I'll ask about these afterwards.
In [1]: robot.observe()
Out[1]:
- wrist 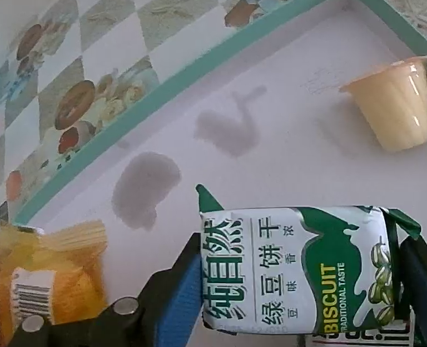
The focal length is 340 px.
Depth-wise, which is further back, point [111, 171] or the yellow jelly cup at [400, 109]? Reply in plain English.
In terms of distance to the camera, between point [111, 171] and the yellow jelly cup at [400, 109] the larger belongs to point [111, 171].
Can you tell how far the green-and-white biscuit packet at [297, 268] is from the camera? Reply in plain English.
Measured from the camera, the green-and-white biscuit packet at [297, 268] is 97 millimetres away.
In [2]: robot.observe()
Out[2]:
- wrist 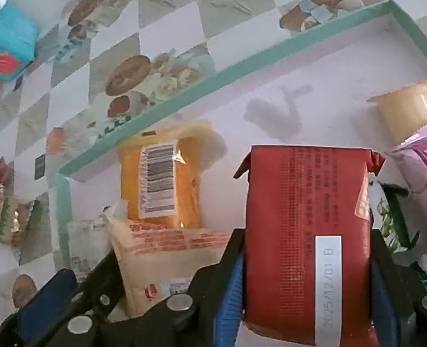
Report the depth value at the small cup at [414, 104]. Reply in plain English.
The distance between the lens and the small cup at [414, 104] is 154 millimetres.
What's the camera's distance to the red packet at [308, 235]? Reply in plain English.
Measured from the camera, the red packet at [308, 235] is 103 millimetres away.
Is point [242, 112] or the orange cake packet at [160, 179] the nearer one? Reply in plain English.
Of the orange cake packet at [160, 179] and point [242, 112], the one nearer the lens is the orange cake packet at [160, 179].
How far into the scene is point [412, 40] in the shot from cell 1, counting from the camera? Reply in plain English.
Point [412, 40] in the shot from cell 1 has a depth from the camera of 139 millimetres.
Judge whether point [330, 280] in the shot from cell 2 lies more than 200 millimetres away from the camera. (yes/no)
No.
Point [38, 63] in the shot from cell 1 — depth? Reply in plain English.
The range from the camera to point [38, 63] in the shot from cell 1 is 328 millimetres.
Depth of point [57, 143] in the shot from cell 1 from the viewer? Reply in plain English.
The distance from the camera to point [57, 143] in the shot from cell 1 is 270 millimetres.
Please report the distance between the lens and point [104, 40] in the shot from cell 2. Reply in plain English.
Point [104, 40] in the shot from cell 2 has a depth from the camera of 340 millimetres.
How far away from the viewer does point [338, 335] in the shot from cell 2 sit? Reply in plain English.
The picture puts point [338, 335] in the shot from cell 2 at a depth of 92 millimetres.
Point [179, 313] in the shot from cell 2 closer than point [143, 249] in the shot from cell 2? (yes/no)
Yes.
